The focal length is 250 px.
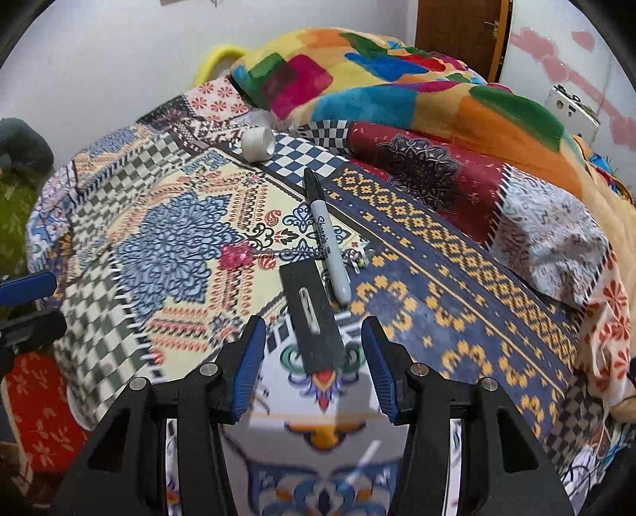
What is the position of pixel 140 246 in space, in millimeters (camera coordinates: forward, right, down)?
(190, -158, -15)

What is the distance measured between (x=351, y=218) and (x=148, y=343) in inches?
7.06

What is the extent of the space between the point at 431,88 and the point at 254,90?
1.360ft

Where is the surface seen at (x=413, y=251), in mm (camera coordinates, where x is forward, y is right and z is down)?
(168, 76, -8)

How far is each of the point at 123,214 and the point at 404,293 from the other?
0.984 ft

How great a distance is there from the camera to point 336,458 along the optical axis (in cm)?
10.1

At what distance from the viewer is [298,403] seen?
12.0 centimetres

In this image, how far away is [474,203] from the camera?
20.6 cm

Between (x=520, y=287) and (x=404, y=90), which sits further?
(x=404, y=90)

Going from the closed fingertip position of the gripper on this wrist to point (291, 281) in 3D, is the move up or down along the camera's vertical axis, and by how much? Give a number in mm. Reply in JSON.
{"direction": "up", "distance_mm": 24}

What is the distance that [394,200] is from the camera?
0.193 m

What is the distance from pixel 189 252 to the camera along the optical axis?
7.13 inches

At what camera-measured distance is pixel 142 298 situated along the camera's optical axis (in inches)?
6.28

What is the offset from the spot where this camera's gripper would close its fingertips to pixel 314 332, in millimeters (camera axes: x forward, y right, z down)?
(12, 1, 5)

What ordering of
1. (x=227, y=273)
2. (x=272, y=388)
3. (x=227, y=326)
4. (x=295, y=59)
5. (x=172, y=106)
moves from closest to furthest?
(x=272, y=388), (x=227, y=326), (x=227, y=273), (x=295, y=59), (x=172, y=106)

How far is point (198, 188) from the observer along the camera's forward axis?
229mm

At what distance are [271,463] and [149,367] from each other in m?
0.102

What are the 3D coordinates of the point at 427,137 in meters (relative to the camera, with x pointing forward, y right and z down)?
(0.244, 0.141, -0.151)

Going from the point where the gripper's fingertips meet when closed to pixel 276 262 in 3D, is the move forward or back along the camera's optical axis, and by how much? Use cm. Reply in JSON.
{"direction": "forward", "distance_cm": 4.1}

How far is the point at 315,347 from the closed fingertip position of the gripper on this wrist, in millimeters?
14

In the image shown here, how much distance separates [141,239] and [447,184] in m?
0.319

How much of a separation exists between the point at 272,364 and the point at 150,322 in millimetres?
98

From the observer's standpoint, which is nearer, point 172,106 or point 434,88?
point 434,88

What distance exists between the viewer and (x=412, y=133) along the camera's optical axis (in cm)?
25.3

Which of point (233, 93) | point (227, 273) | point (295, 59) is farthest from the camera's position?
point (233, 93)

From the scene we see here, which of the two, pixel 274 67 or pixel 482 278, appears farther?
pixel 274 67

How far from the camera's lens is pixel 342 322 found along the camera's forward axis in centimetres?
14.5
